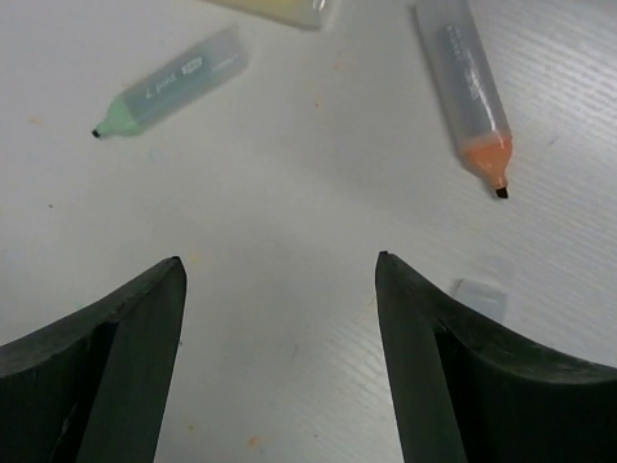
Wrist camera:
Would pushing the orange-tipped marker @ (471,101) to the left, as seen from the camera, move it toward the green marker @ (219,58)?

yes

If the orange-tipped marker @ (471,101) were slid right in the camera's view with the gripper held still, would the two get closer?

no

